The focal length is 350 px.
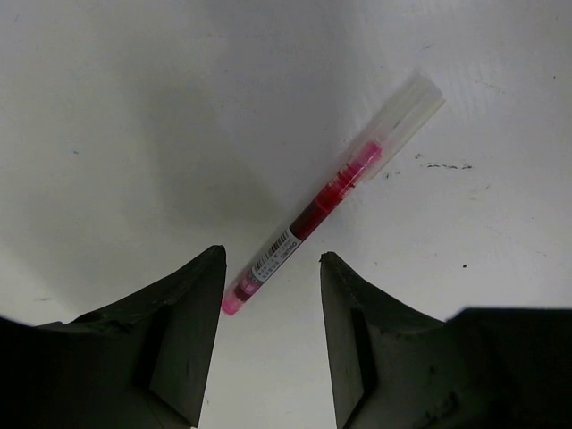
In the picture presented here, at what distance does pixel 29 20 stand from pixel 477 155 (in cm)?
18.1

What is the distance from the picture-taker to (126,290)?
0.587ft

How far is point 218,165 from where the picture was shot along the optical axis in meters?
0.149

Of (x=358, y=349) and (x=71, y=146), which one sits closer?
(x=358, y=349)

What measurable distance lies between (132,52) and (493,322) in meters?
0.139

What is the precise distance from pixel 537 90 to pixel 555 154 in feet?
0.108

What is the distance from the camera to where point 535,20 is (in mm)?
130

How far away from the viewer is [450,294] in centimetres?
19.4

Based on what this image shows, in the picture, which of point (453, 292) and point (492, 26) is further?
point (453, 292)

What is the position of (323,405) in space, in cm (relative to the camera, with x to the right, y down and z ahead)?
(2.5, 12.7, 23.6)

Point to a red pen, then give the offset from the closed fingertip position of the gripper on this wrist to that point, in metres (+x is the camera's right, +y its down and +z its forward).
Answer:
(332, 189), offset (0.026, -0.029, 0.004)

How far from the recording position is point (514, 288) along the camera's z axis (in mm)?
195

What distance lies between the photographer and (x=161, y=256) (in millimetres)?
170

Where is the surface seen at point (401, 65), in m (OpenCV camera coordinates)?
(0.045, -0.059, 0.134)

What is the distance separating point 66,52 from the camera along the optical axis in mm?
125

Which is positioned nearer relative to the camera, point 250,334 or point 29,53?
point 29,53

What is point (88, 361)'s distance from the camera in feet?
0.165
